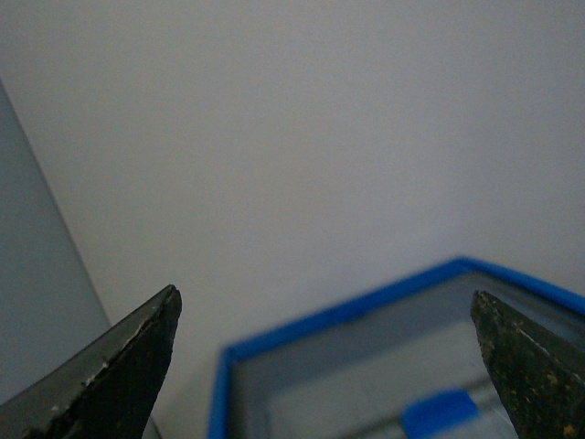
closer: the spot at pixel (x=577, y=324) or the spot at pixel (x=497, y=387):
The spot at pixel (x=497, y=387)
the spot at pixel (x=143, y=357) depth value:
7.9 centimetres
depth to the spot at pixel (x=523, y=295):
58.2 centimetres
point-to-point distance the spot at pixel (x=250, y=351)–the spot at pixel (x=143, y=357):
65.9 centimetres
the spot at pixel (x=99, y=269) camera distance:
65.8 centimetres
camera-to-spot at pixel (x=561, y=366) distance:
7.2 centimetres
